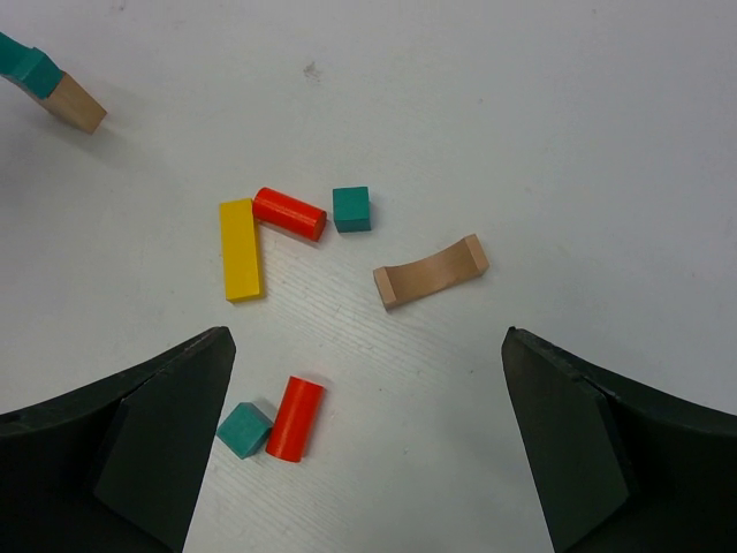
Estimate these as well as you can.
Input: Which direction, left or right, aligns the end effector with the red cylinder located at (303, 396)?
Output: For the red cylinder located at (303, 396), it's left.
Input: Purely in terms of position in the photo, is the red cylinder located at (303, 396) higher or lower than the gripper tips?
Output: The red cylinder located at (303, 396) is lower in the photo.
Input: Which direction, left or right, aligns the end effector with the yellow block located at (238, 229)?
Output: For the yellow block located at (238, 229), it's left.
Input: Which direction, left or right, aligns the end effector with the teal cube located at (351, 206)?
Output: For the teal cube located at (351, 206), it's left.
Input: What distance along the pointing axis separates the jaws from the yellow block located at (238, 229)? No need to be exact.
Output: Estimated 16 cm.
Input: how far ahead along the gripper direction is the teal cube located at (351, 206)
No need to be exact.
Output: 16 cm ahead.
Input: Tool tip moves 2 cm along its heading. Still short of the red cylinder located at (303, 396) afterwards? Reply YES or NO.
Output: YES.
